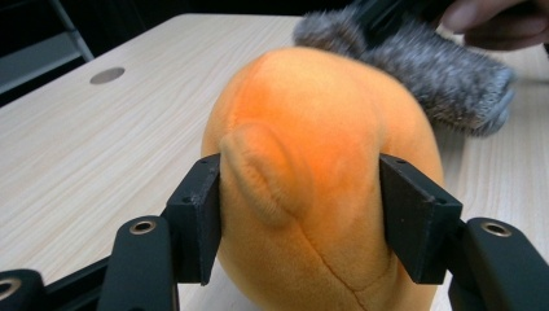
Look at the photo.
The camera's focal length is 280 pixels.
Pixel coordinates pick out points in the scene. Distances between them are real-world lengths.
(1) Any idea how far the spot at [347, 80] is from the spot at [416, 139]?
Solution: 1.5 inches
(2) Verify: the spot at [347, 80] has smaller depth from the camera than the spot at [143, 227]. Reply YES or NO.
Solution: NO
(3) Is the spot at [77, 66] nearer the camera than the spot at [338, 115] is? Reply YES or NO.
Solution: NO
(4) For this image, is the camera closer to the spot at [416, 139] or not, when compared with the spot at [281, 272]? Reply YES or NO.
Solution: NO
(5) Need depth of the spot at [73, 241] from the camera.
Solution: 7.9 inches
